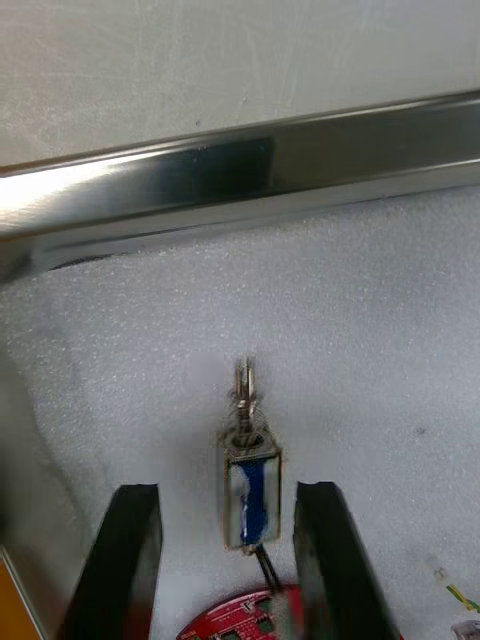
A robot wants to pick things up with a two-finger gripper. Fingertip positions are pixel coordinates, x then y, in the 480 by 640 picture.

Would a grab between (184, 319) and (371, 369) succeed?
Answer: No

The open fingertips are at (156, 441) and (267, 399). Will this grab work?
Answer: No

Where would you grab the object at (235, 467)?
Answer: [[181, 474], [313, 466]]

